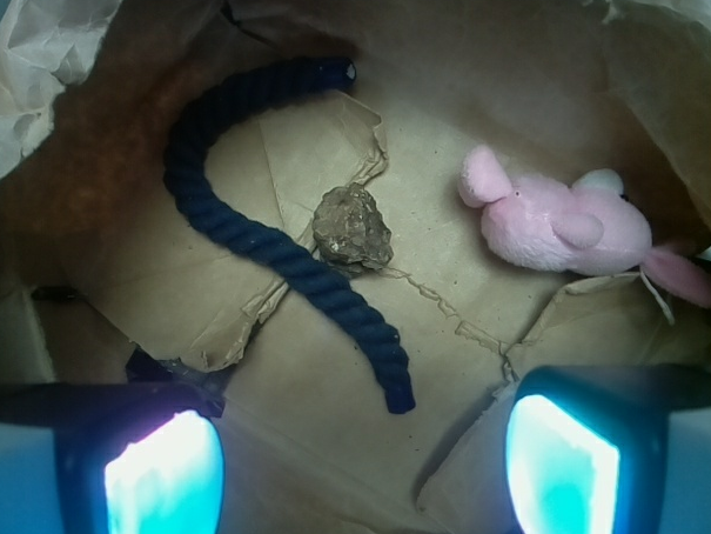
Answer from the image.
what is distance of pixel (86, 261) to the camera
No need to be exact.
19 cm
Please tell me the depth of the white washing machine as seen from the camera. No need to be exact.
There isn't a white washing machine in this view.
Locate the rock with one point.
(351, 227)
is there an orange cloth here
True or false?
false
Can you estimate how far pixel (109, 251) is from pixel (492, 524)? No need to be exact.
22 cm
